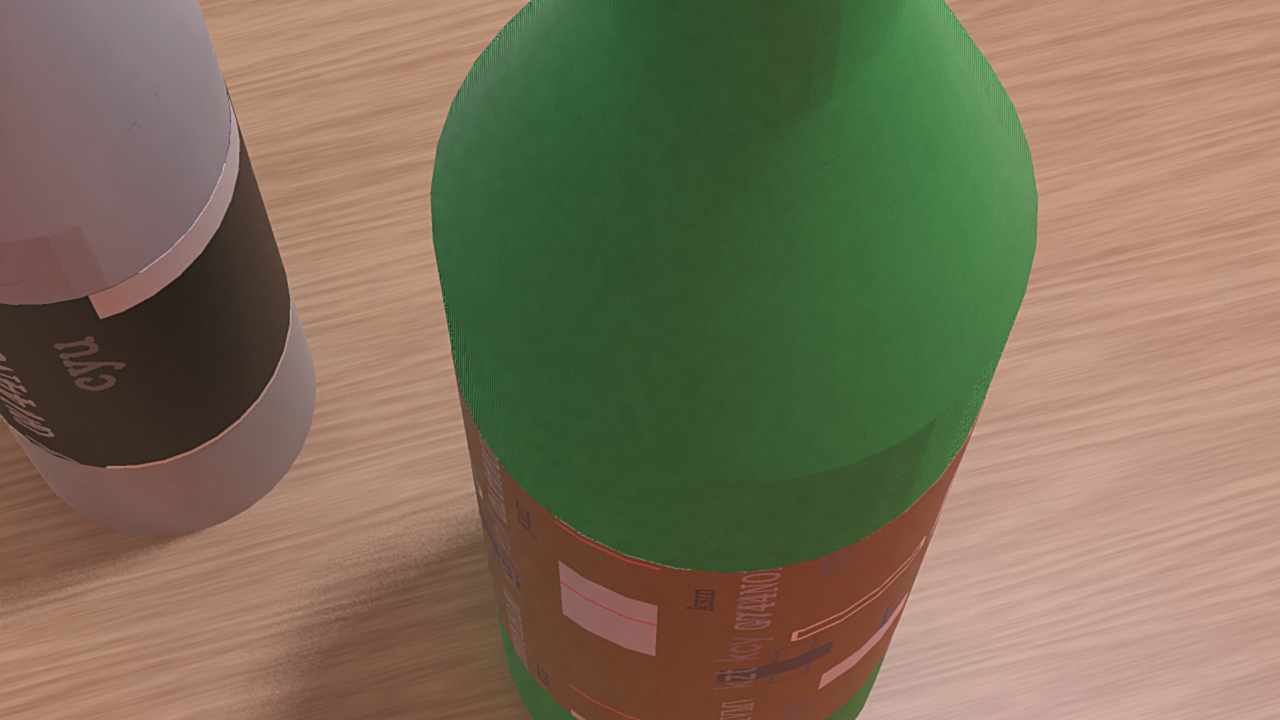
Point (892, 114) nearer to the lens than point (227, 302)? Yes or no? yes
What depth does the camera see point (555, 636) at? roughly 14.9 inches
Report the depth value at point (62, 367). roughly 15.4 inches
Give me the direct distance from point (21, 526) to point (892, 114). roughly 10.8 inches
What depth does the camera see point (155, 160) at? roughly 13.8 inches
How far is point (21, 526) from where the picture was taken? roughly 18.7 inches
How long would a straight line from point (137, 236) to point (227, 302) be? roughly 1.7 inches
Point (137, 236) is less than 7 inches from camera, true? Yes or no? no
